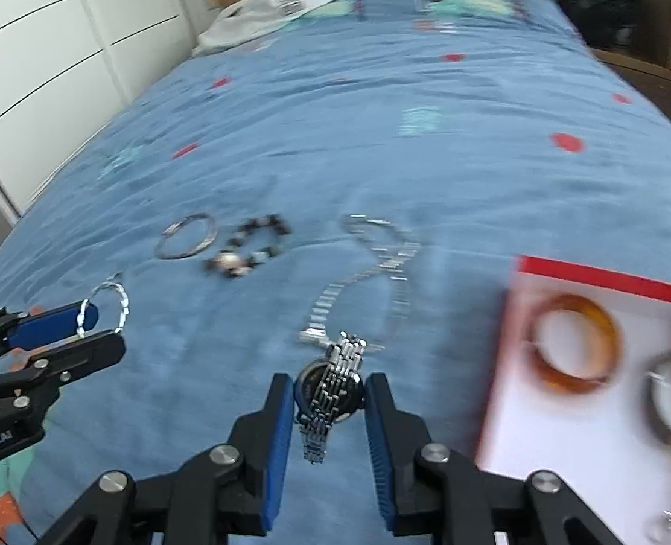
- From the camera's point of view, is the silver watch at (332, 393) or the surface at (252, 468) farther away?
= silver watch at (332, 393)
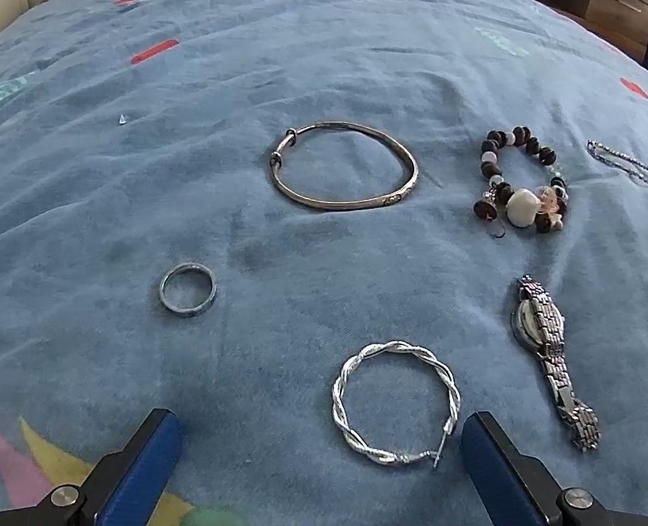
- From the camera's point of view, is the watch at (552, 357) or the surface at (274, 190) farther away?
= surface at (274, 190)
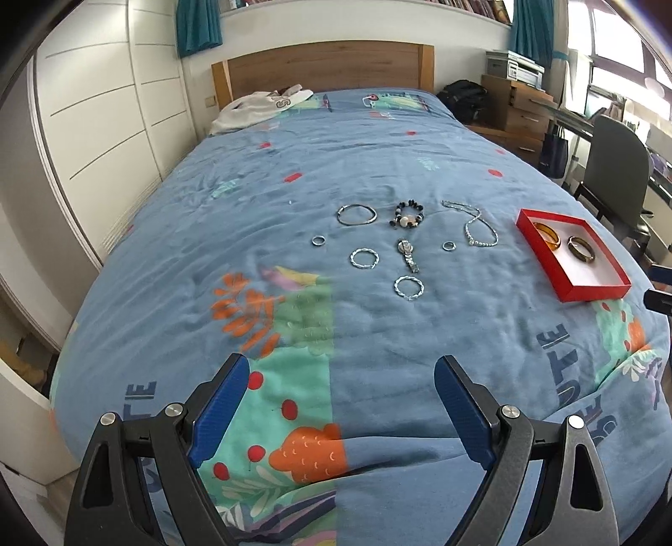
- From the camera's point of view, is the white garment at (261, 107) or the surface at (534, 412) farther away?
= white garment at (261, 107)
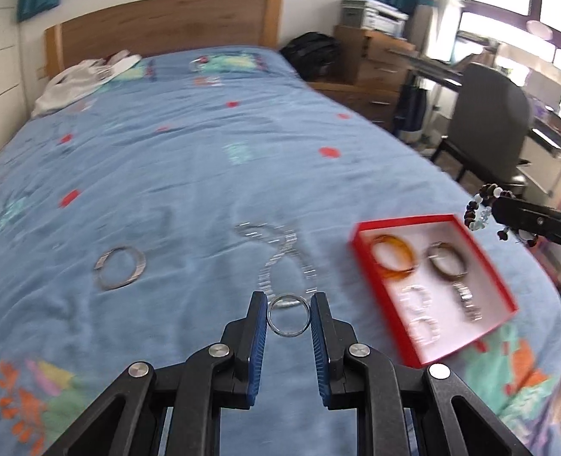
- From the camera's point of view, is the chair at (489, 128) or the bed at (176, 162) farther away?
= chair
